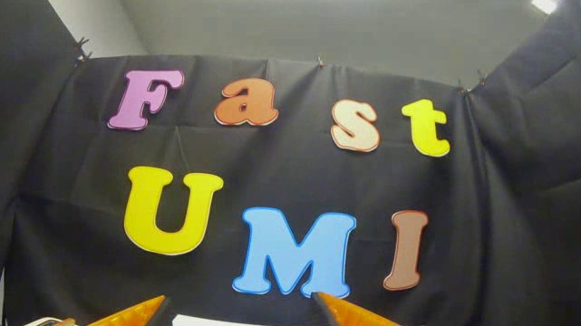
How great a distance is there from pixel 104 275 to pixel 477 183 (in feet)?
4.343

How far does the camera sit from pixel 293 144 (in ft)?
3.206

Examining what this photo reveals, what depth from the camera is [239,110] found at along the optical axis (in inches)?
40.52

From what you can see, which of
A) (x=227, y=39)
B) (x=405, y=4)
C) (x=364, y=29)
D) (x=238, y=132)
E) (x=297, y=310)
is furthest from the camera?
(x=227, y=39)

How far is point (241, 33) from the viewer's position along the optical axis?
236.2cm

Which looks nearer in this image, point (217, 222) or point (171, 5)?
point (217, 222)

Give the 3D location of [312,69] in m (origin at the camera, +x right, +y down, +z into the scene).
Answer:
(0.101, -0.447, 1.183)

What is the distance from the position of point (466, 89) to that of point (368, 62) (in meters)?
1.427

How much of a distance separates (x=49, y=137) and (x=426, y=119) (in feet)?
4.808

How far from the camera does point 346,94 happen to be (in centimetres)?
112.4

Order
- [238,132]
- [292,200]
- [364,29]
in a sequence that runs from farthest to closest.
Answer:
[364,29], [238,132], [292,200]

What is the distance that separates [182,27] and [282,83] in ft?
6.021

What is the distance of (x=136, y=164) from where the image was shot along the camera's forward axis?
2.880 ft

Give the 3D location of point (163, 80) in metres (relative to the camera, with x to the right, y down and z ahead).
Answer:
(-0.492, -0.390, 1.068)

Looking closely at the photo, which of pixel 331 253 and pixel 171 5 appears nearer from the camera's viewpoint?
pixel 331 253

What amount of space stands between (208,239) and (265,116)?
51.3 cm

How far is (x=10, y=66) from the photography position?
620mm

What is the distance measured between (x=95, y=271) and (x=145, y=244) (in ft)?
0.685

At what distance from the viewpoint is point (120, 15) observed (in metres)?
1.972

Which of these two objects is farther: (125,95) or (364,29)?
(364,29)

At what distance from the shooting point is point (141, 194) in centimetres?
83.0

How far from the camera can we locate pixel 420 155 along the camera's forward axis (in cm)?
101.2

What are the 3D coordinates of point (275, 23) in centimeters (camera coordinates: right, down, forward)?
(-8.1, -134.6, 225.5)
